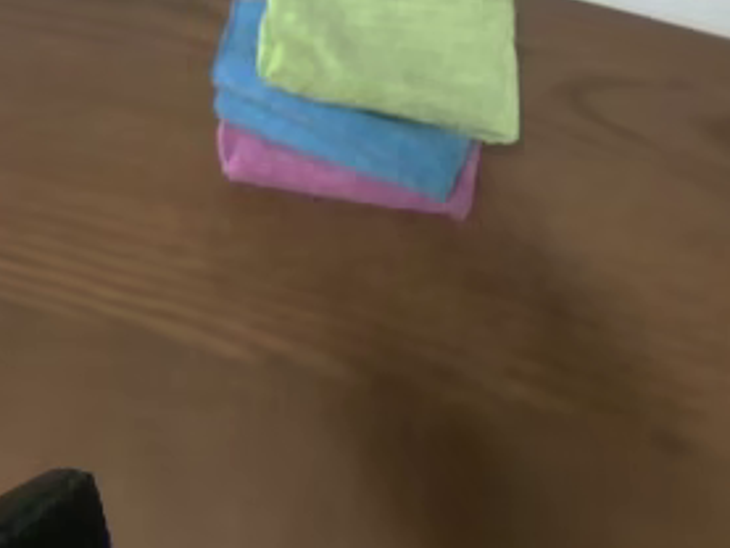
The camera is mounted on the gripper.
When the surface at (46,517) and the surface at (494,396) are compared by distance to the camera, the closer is the surface at (46,517).
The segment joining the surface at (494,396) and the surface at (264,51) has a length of 0.227 metres.
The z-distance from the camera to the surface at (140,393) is 0.460 metres.
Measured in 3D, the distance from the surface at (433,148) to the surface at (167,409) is 0.202 metres.
